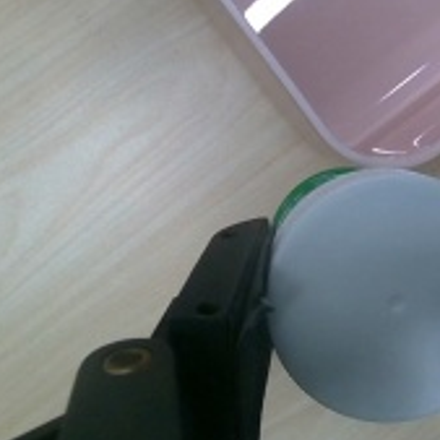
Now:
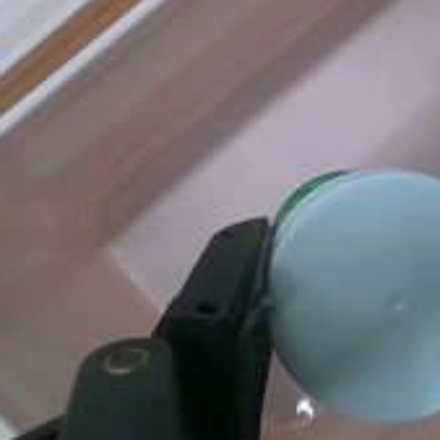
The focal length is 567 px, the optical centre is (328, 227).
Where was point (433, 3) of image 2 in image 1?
out of view
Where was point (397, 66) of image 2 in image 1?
out of view
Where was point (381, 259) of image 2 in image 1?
moved
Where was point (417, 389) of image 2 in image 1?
moved
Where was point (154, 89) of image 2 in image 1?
out of view
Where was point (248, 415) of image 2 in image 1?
on the gripper
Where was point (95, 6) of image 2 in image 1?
out of view
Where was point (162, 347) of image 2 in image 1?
on the gripper
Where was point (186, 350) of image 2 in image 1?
on the gripper
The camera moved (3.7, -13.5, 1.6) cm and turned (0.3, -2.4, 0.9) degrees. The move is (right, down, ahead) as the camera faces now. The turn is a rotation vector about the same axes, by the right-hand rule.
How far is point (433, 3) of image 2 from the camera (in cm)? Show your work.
Same point in image 1: out of view, so can't triangulate
Estimated depth: about 25.4 cm
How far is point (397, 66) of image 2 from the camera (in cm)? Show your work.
Same point in image 1: out of view, so can't triangulate
Estimated depth: about 25.6 cm
